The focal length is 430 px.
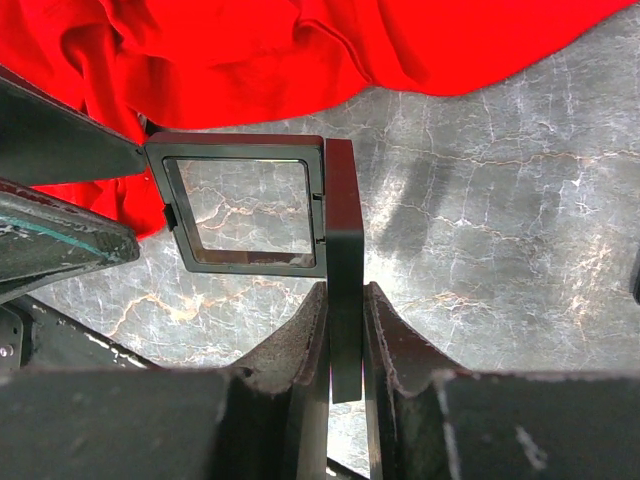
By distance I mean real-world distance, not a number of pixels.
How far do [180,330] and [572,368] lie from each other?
250mm

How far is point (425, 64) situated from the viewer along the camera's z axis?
0.678 ft

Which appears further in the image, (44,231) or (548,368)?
(548,368)

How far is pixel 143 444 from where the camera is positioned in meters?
0.031

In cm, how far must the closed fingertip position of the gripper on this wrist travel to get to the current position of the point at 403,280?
9.1

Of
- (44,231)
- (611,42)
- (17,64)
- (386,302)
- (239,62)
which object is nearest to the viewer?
(386,302)

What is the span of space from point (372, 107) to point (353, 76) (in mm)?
25

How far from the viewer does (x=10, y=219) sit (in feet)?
0.443

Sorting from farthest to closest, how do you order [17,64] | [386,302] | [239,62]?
[17,64], [239,62], [386,302]

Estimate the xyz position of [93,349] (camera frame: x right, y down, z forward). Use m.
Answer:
(-0.183, 0.089, 0.363)

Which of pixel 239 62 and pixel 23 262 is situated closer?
pixel 23 262

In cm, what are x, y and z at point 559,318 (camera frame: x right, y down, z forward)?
(11.4, 3.7, 19.7)

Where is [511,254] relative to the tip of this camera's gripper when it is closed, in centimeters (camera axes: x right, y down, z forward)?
(8.4, -1.0, 5.6)

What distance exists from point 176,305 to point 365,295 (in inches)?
8.75

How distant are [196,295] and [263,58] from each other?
0.162 meters

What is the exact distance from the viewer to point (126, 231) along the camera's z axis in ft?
0.508

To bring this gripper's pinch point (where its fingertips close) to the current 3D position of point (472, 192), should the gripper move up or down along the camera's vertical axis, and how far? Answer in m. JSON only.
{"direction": "up", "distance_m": 0.041}

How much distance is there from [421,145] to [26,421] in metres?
0.212

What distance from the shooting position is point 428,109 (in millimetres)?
218

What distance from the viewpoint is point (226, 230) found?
288 millimetres

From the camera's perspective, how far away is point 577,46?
0.184m

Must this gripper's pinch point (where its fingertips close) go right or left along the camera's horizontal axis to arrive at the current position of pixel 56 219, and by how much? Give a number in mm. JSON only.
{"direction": "left", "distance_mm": 92}

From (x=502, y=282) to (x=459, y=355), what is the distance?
45mm

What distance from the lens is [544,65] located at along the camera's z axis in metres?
0.191

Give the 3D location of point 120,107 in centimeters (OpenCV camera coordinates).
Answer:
(-12.9, -8.7, 29.2)

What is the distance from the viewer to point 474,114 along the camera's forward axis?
20.8 cm

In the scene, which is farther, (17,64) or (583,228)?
(17,64)
